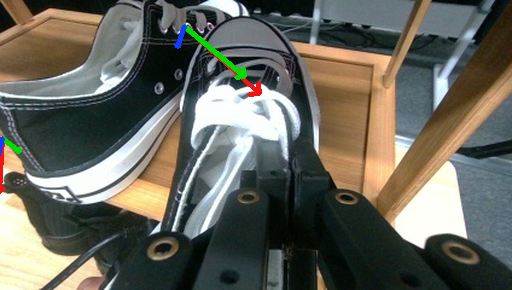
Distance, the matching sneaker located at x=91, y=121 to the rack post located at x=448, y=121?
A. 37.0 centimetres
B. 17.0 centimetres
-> B. 17.0 centimetres
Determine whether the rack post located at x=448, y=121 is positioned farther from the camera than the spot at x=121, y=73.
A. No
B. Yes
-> A. No
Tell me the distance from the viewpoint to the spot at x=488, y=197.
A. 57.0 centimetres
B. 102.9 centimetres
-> B. 102.9 centimetres
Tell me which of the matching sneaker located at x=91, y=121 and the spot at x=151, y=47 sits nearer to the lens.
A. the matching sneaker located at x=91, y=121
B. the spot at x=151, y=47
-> A. the matching sneaker located at x=91, y=121
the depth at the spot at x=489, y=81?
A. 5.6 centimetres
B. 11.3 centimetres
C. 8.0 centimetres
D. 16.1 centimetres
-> C. 8.0 centimetres
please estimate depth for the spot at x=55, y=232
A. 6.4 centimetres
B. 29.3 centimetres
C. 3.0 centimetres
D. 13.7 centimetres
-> B. 29.3 centimetres
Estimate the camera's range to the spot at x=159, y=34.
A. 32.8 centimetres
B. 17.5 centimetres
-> B. 17.5 centimetres
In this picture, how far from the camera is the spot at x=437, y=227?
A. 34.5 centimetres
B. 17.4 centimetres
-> A. 34.5 centimetres
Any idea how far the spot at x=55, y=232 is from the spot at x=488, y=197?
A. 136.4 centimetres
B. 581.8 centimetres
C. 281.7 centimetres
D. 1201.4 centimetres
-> A. 136.4 centimetres
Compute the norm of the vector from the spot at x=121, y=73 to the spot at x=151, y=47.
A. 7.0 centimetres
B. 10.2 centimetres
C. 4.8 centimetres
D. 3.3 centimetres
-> D. 3.3 centimetres
